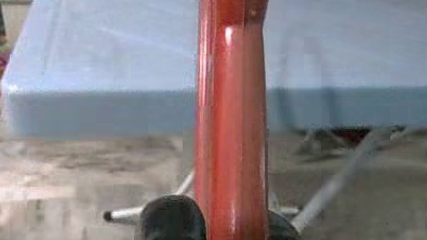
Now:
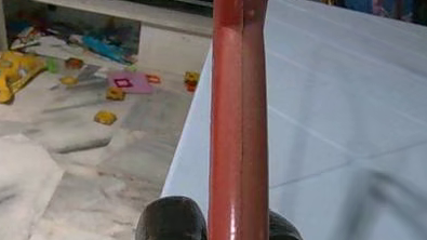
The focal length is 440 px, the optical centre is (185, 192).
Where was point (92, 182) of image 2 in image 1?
out of view
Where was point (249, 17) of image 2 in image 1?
on the gripper
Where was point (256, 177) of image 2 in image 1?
on the gripper
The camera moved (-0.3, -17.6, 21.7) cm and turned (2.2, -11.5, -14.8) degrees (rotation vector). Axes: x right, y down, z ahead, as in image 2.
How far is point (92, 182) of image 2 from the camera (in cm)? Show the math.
Same point in image 1: out of view, so can't triangulate
Depth by eye ≈ 134.6 cm
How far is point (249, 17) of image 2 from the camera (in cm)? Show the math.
Same point in image 1: it moves with the camera, so can't triangulate
Depth by eye ≈ 7.7 cm
